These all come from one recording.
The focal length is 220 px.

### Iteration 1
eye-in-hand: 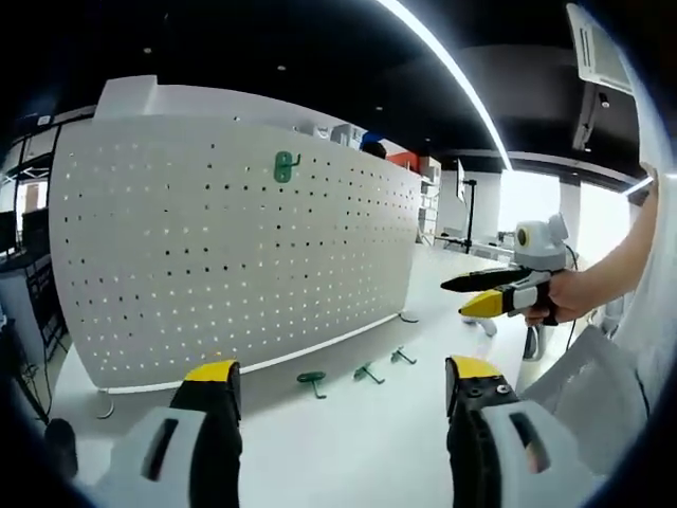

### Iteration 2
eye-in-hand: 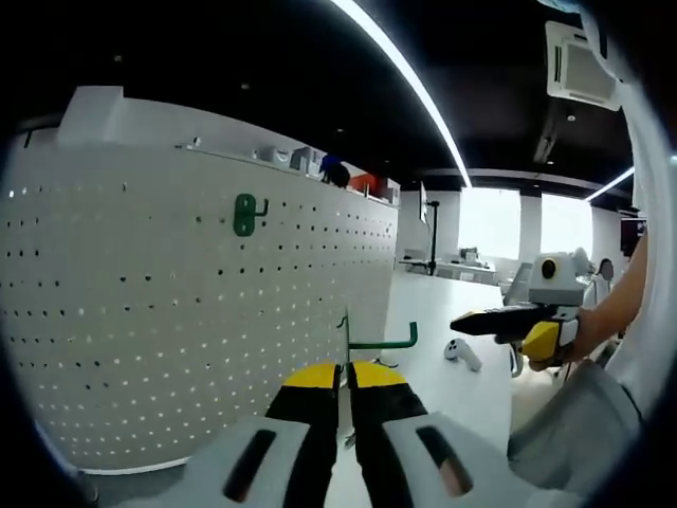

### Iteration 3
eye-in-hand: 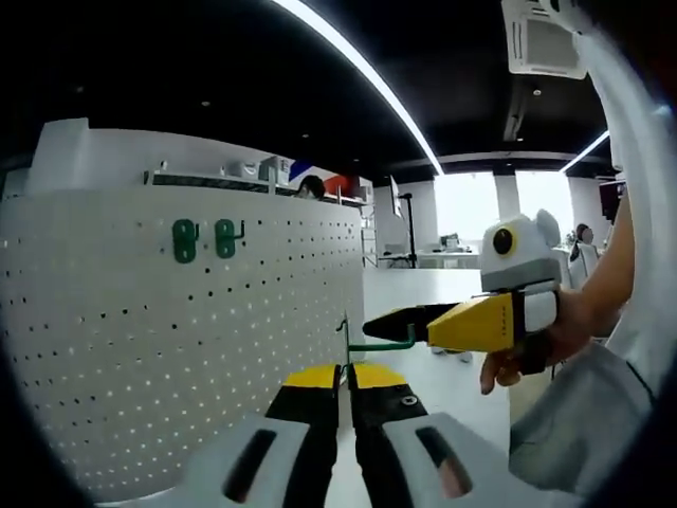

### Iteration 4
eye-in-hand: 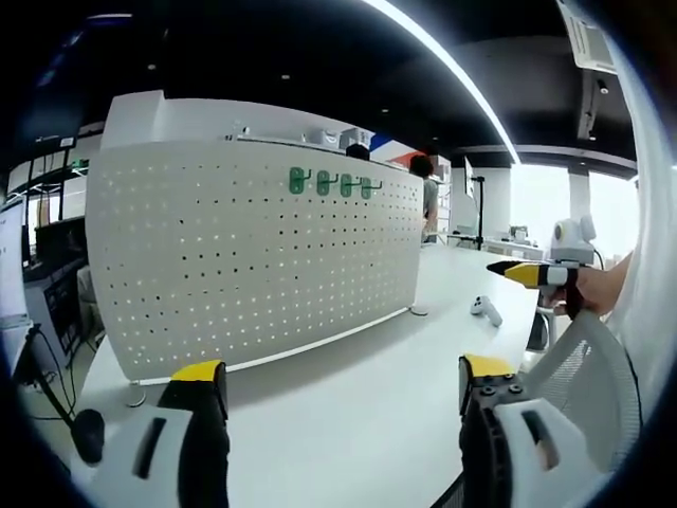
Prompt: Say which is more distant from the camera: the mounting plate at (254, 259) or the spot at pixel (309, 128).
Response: spot at pixel (309, 128)

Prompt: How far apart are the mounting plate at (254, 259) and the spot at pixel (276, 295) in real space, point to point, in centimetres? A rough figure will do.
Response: 7

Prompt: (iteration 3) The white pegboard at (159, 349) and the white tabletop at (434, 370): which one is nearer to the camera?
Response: white pegboard

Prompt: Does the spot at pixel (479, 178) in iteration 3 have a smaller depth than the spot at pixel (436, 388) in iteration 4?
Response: no

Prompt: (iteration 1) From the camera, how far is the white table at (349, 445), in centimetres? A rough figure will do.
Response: 20

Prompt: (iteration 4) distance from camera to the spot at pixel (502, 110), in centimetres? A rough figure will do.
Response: 230

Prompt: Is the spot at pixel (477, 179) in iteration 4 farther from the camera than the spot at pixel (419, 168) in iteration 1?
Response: no

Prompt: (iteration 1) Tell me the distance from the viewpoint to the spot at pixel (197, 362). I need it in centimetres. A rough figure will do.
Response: 25

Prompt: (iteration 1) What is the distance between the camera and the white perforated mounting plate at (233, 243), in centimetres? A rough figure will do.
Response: 27

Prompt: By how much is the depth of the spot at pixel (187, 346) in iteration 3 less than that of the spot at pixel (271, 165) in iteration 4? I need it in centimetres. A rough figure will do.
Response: 13

